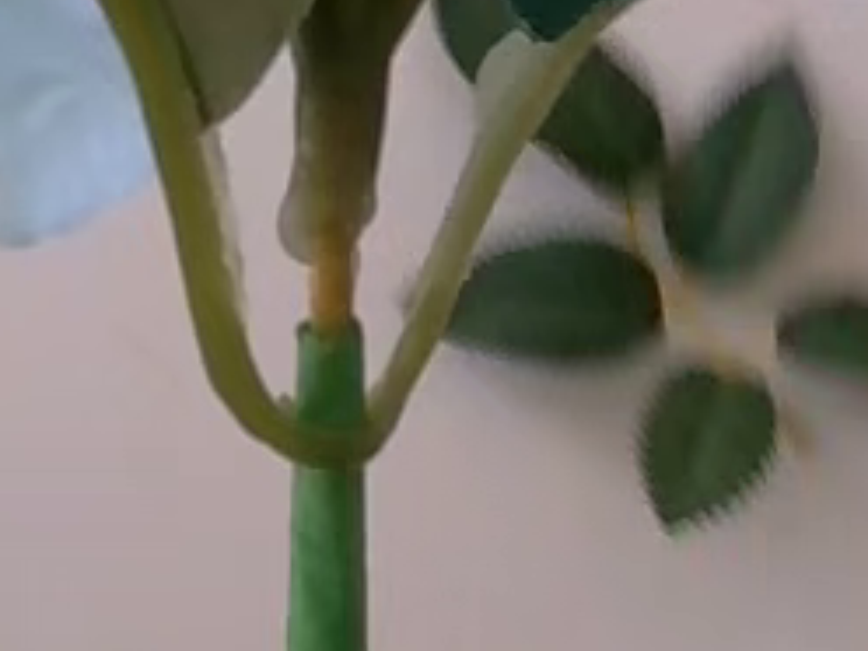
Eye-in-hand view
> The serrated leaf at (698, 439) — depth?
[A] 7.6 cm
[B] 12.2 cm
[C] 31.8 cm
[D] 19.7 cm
C
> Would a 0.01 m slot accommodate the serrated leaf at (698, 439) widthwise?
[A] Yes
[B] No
B
